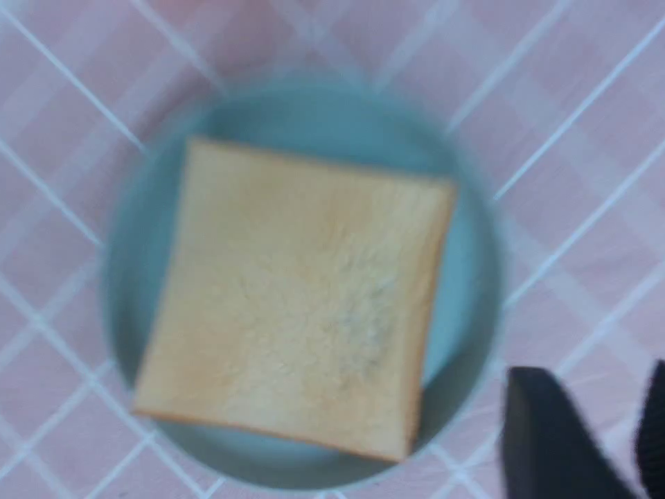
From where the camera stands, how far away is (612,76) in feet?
1.145

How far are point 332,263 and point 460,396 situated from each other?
0.301ft

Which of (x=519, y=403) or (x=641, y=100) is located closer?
(x=519, y=403)

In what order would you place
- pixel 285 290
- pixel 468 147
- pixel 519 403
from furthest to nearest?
pixel 468 147
pixel 285 290
pixel 519 403

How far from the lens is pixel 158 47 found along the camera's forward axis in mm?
360

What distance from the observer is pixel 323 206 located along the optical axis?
30.2cm

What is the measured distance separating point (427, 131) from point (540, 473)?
0.258 meters

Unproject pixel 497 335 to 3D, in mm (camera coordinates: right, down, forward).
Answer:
(82, 42, 306)

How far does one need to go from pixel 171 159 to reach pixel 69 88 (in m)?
0.085

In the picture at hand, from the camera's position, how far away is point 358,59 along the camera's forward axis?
36.1cm

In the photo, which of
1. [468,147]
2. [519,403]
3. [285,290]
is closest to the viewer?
[519,403]

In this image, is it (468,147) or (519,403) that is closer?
(519,403)

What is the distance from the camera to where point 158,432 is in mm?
330

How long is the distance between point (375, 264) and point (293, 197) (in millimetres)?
51

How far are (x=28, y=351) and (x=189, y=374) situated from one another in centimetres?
11.7

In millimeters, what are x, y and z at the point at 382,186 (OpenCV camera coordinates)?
(24, -30, 300)

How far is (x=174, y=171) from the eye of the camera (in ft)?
1.111

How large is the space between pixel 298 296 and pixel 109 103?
0.168 metres

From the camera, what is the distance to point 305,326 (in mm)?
294

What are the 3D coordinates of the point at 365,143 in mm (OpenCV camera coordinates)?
(18, -57, 335)

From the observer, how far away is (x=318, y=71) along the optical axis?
0.361 metres

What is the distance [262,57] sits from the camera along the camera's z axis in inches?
14.18
